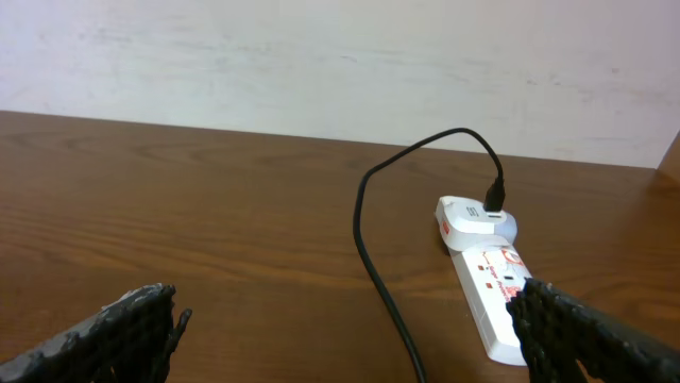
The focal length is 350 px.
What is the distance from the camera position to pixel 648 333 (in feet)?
0.989

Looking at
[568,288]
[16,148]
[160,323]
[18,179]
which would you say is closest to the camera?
[160,323]

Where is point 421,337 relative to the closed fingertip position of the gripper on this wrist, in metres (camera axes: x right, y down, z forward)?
(0.069, 0.085, 0.184)

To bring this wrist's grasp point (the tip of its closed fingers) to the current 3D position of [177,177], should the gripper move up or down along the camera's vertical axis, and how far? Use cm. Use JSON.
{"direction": "up", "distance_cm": 5.2}

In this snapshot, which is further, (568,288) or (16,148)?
(16,148)

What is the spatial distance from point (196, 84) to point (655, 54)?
0.713 metres

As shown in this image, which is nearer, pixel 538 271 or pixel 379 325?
pixel 379 325

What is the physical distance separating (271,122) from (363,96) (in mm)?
165

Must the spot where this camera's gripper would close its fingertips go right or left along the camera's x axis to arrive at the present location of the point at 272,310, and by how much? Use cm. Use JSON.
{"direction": "left", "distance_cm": 5.4}

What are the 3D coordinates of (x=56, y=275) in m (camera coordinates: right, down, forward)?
(-0.251, 0.076, 0.306)

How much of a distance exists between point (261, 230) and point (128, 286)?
13.6 cm

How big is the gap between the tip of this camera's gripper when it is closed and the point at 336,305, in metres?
0.217

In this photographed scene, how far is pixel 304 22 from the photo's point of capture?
0.516m

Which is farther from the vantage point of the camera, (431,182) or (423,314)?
(431,182)

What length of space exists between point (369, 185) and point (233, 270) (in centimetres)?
22.9

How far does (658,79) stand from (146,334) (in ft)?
2.407

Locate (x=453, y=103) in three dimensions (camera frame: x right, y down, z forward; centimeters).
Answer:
(19.1, -14.1, 56.4)

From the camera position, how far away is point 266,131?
60.6cm

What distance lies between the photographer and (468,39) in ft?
1.689

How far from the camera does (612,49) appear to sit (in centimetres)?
51.2

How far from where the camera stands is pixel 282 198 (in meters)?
0.440

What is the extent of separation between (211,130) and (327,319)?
1.440 feet

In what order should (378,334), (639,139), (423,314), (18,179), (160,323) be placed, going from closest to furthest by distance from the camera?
(160,323)
(378,334)
(423,314)
(18,179)
(639,139)

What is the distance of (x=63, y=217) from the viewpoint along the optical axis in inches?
14.76

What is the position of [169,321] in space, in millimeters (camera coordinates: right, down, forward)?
(-44, 35, 91)

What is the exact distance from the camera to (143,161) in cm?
49.5

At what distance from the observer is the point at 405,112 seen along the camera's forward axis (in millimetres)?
577
